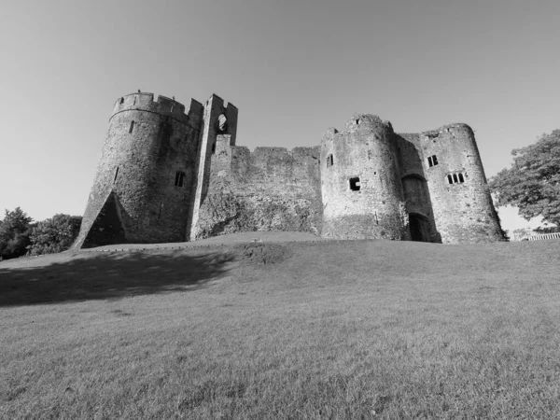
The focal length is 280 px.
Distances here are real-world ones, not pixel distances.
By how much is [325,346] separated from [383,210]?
21581mm

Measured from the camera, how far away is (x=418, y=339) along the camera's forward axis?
536cm

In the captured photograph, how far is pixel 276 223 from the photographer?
2920 cm

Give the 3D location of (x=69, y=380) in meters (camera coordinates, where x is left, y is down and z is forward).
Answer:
(3.17, 2.56, 4.17)

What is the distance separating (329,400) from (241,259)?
1470cm

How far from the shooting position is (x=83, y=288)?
14.0m

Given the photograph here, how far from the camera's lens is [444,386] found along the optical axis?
3668mm

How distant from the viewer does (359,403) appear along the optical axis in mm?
3383

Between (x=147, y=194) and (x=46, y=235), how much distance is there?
17.4 metres

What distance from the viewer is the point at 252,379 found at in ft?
13.3

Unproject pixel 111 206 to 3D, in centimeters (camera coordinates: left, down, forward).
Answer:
(1541, -30, 2533)

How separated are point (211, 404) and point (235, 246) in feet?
53.7

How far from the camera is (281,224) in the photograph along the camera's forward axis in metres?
29.2

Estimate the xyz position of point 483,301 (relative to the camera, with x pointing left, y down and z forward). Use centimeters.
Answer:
(-629, 281, 855)

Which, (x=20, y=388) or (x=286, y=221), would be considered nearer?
(x=20, y=388)

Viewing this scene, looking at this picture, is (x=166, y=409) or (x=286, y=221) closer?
(x=166, y=409)

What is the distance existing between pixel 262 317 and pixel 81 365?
410cm

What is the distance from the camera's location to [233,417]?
3174mm

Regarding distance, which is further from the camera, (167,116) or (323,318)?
(167,116)

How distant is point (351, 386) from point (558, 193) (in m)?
25.2

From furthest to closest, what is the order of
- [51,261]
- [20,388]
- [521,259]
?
1. [51,261]
2. [521,259]
3. [20,388]

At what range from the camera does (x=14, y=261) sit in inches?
877

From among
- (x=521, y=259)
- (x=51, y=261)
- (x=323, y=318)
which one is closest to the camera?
(x=323, y=318)
